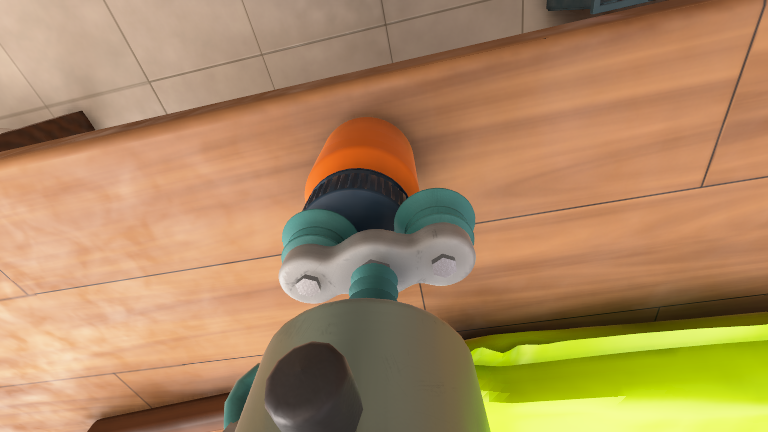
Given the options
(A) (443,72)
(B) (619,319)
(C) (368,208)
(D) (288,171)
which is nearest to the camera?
(C) (368,208)

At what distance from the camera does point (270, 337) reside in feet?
1.023

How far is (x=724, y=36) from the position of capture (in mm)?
173

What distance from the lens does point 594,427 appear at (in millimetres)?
243

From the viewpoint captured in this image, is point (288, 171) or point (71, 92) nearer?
point (288, 171)

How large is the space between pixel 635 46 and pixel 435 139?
0.118m

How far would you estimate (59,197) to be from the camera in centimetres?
23.2

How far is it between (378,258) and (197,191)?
0.181m

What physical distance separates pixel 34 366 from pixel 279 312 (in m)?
0.294

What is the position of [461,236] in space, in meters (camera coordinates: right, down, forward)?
(0.026, 0.007, 0.105)

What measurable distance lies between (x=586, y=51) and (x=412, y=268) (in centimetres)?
16.5

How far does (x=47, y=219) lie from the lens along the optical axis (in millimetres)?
243

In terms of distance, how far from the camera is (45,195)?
9.12 inches

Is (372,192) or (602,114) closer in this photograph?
(372,192)

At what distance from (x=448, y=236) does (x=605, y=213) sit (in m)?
0.190

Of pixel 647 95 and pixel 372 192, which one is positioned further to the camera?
pixel 647 95

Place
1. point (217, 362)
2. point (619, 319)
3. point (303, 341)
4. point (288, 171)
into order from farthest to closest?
point (217, 362) > point (619, 319) > point (288, 171) > point (303, 341)

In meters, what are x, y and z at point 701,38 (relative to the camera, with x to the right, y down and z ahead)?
(0.173, -0.096, 0.173)

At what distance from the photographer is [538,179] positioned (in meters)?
0.219

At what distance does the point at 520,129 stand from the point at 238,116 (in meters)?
0.177

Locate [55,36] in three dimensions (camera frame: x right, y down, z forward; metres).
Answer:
(-0.866, -0.473, 0.841)

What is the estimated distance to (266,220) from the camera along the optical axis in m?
0.240

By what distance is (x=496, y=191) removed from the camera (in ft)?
0.735
